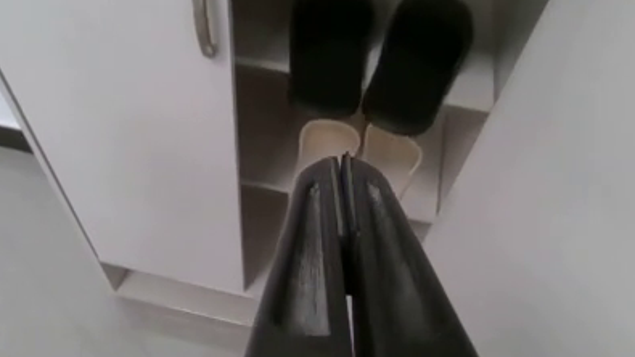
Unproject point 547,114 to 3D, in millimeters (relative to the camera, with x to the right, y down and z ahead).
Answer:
(194, -54, 457)

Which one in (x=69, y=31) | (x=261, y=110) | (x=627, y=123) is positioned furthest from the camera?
(x=261, y=110)

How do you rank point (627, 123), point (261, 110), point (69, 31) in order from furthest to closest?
point (261, 110), point (69, 31), point (627, 123)

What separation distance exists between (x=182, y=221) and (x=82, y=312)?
17.55 inches

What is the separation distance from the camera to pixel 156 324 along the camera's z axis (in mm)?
1060

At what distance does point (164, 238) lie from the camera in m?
0.843

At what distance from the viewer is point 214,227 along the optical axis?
2.584 ft

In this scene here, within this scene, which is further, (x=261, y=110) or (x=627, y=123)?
(x=261, y=110)

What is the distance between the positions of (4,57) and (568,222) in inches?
22.98

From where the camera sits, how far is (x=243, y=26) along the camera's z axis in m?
0.630

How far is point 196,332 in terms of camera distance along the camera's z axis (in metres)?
1.060

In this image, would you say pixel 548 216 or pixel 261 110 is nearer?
pixel 548 216

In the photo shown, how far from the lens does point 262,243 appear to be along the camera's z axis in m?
1.000

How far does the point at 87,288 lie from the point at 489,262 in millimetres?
856

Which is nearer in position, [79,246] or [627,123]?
[627,123]

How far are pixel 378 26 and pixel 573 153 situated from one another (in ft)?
1.067

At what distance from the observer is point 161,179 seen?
0.707 metres

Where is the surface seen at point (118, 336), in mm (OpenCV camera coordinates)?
(-406, 320, 1038)

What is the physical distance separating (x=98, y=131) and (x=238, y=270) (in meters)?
0.354

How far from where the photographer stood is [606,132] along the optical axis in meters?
0.388

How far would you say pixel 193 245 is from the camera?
84.2 centimetres

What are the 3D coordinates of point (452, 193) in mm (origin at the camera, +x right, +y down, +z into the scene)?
(164, 19, 657)

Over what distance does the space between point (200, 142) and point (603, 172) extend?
0.425 meters
